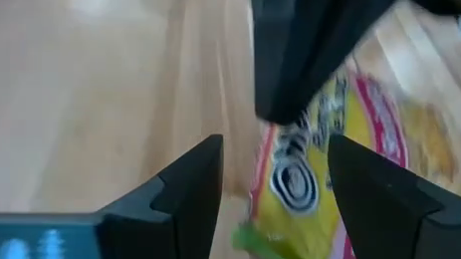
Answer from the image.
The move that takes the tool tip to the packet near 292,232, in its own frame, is 0.1 inches to the right, 1.0 inches down and 0.5 inches back.
